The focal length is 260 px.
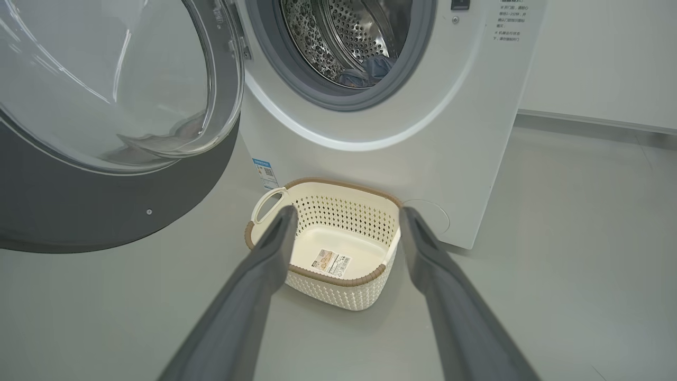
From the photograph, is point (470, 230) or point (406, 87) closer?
point (406, 87)

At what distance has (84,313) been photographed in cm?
52.5

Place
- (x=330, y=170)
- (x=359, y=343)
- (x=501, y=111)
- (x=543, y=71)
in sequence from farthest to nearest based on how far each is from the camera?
1. (x=543, y=71)
2. (x=330, y=170)
3. (x=359, y=343)
4. (x=501, y=111)

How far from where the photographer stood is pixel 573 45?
669mm

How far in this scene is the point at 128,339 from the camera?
1.564 feet

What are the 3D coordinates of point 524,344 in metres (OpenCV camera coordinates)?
(0.299, 0.246, 0.400)

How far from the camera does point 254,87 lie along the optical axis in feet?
1.69

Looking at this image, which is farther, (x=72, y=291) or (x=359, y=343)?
(x=72, y=291)

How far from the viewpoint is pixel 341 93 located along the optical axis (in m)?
0.46

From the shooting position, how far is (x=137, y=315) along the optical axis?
512 millimetres

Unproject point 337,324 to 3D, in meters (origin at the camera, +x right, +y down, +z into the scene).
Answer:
(0.002, 0.239, 0.461)

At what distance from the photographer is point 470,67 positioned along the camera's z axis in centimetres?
32.0

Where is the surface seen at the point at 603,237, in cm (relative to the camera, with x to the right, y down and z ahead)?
(56.5, 10.1, 52.4)

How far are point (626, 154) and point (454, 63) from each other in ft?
2.59

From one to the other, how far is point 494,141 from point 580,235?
382mm

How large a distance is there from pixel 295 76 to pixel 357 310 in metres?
0.44

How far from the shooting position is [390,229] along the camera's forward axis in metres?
0.54

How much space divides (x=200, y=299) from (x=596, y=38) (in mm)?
1147

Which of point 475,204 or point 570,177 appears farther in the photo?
point 570,177

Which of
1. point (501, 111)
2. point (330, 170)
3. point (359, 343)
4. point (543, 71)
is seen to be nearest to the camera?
point (501, 111)

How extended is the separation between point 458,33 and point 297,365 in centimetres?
53.3

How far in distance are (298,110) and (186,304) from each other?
44.9 cm

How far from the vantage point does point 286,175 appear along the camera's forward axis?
2.097 feet
